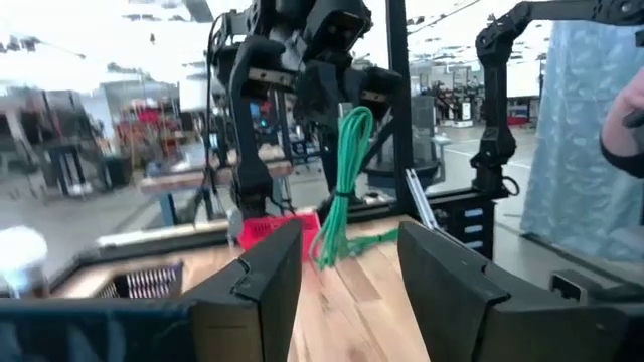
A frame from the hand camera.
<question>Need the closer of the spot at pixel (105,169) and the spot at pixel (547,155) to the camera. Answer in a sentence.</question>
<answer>In the depth comparison of the spot at pixel (105,169) and the spot at pixel (547,155), the closer one is the spot at pixel (547,155).</answer>
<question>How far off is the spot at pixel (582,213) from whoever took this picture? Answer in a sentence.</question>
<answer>Seen from the camera, the spot at pixel (582,213) lies at a depth of 2.50 m.</answer>
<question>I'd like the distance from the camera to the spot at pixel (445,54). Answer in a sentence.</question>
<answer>The camera is separated from the spot at pixel (445,54) by 4.06 m.</answer>
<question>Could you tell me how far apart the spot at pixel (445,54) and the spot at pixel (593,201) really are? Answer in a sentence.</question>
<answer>The spot at pixel (445,54) and the spot at pixel (593,201) are 2.46 m apart.</answer>
